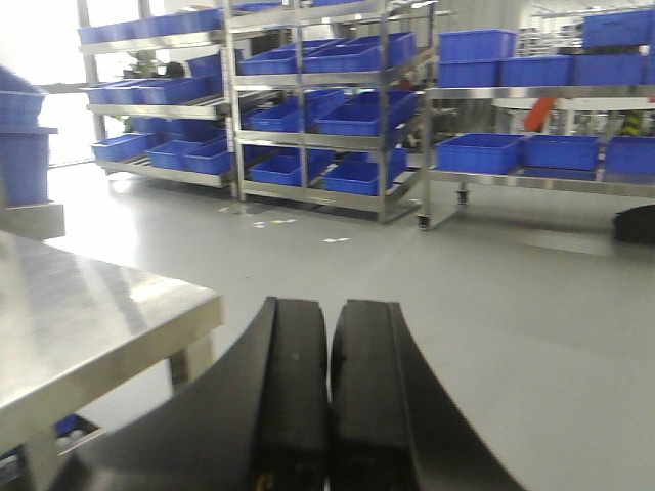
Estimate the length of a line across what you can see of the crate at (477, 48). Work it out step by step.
Physical span ≈ 13.8 cm
Endpoints: (477, 31), (478, 59)
Apparent span = sqrt((478 - 477)^2 + (59 - 31)^2) = 28 px
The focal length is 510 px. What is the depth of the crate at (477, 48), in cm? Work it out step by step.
Depth = focal length * physical span / apparent span = 510 * 13.8 / 28 = 251.4 cm
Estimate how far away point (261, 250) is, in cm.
273.5
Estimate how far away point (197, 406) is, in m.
0.078
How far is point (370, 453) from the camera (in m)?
0.073
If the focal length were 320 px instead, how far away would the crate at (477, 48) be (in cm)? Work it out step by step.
Depth = focal length * physical span / apparent span = 320 * 13.8 / 28 = 157.7 cm
